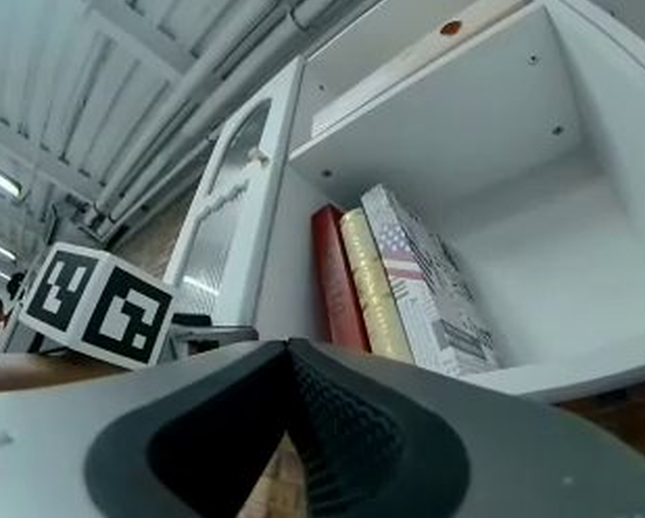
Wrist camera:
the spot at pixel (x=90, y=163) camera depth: 246.3 cm
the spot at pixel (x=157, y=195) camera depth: 220.8 cm
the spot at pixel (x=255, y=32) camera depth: 117.3 cm
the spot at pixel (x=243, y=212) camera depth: 43.7 cm
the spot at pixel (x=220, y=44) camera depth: 110.7 cm
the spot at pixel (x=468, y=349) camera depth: 29.6 cm
